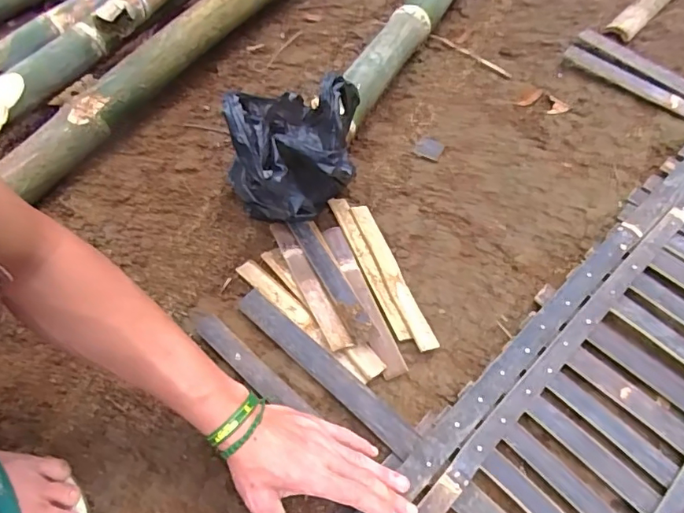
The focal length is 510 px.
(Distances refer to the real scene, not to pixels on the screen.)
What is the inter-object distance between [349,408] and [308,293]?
0.14 meters

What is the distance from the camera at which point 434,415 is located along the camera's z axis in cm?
54.5

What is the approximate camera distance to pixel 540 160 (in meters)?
0.75

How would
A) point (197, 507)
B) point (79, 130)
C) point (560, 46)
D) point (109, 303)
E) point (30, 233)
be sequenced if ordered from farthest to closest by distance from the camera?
1. point (560, 46)
2. point (79, 130)
3. point (197, 507)
4. point (109, 303)
5. point (30, 233)

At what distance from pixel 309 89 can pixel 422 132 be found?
0.667ft

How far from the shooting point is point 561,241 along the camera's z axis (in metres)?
0.68

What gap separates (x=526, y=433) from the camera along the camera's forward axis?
528mm

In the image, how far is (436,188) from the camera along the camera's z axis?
0.71 m

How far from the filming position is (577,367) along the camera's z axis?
570 mm

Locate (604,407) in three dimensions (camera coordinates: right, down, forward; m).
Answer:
(0.270, 0.157, 0.551)

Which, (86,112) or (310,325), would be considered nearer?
(310,325)

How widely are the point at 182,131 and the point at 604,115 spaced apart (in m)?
0.65

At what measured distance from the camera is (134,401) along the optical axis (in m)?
0.54

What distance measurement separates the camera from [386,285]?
617mm

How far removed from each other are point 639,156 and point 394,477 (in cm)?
58.8

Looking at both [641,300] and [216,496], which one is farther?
[641,300]

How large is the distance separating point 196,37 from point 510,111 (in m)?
0.50

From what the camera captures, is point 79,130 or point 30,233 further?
point 79,130

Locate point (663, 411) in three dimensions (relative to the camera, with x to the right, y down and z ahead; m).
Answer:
(0.330, 0.160, 0.552)

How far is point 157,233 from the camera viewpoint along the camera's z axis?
0.66 meters

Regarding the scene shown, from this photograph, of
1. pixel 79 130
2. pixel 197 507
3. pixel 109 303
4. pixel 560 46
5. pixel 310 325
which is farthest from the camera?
pixel 560 46

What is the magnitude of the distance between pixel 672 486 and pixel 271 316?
1.389 feet

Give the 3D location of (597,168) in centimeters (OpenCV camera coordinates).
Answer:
(36.0, -12.5, 74.9)
